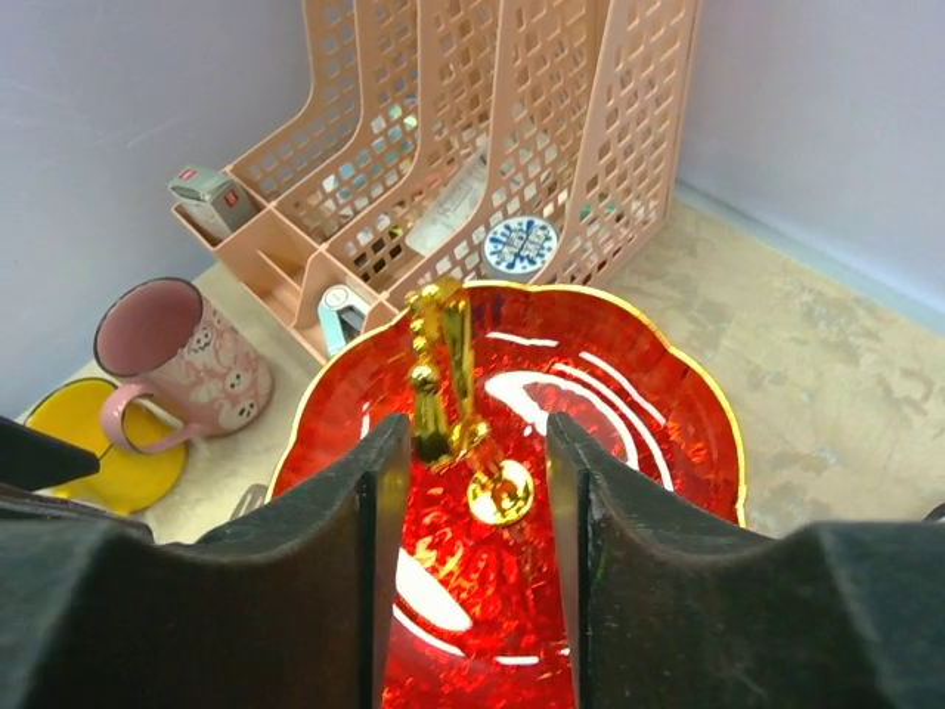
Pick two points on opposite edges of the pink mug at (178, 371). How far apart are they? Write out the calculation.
True size ≈ 12.7 cm
Edge pixels: (153, 280), (196, 435)
Size in pixels = √((196 − 153)² + (435 − 280)²) = 161 px
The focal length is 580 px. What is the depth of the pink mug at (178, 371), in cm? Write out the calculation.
Depth = focal length × true size / size in pixels = 580 × 12.7 / 161 = 45.8 cm
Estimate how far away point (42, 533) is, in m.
0.035
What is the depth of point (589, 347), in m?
0.212
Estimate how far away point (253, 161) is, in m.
0.560
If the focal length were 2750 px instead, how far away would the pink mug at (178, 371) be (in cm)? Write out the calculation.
Depth = focal length × true size / size in pixels = 2750 × 12.7 / 161 = 216.9 cm
